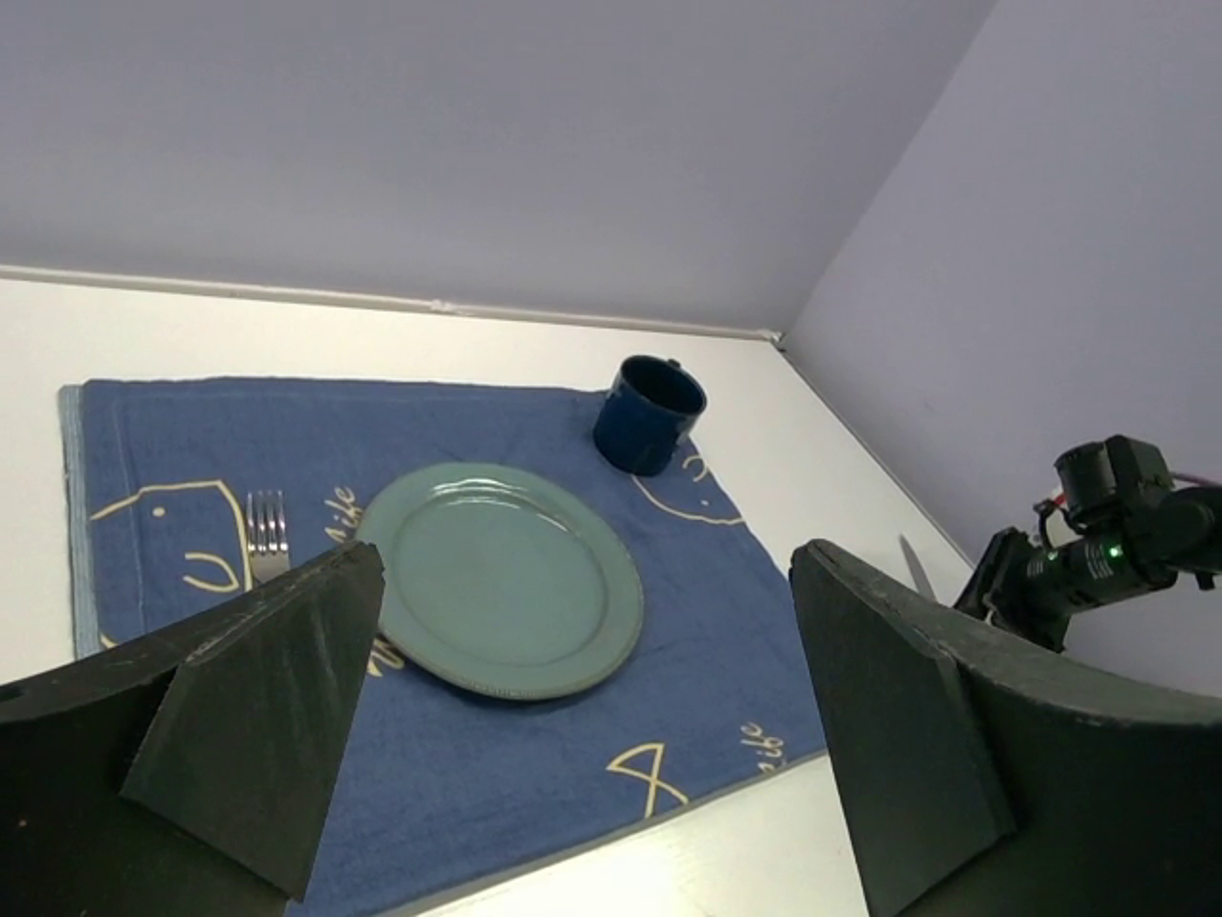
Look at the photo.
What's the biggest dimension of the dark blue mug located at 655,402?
0.120 m
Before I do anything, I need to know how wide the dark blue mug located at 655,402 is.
0.080 m
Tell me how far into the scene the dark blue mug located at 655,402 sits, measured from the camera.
0.738 m
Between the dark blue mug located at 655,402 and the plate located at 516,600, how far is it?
0.274 m
